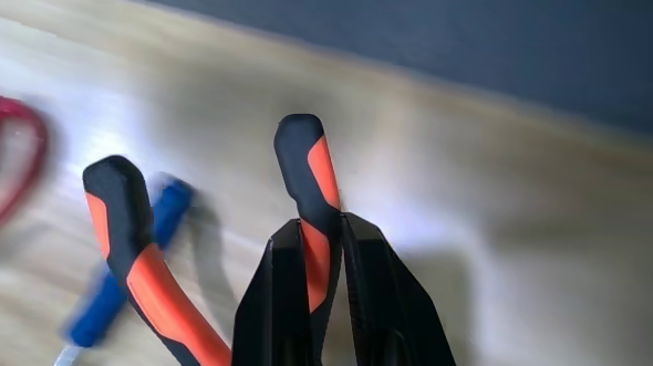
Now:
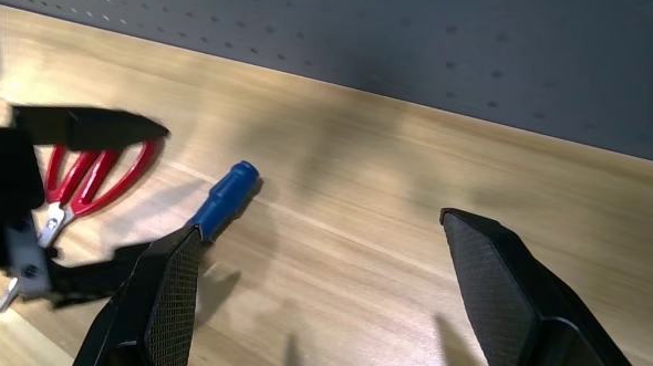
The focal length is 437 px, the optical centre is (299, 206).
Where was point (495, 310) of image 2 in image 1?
on the gripper
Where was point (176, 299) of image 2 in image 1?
on the gripper
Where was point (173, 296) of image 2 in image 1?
on the gripper
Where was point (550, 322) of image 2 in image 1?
on the gripper
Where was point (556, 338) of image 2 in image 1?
on the gripper
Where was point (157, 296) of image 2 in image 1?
on the gripper
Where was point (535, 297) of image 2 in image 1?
on the gripper
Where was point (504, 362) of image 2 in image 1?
on the gripper
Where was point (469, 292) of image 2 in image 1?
on the gripper
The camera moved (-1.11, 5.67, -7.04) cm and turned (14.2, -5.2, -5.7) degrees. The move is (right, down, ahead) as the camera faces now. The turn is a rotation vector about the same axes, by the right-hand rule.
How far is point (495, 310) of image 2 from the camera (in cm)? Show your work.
Match in image 1: it moves with the camera, so can't triangulate
Depth by eye ≈ 9.6 cm
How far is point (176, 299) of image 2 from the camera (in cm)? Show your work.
Match in image 1: it moves with the camera, so can't triangulate
Depth by eye ≈ 10.3 cm
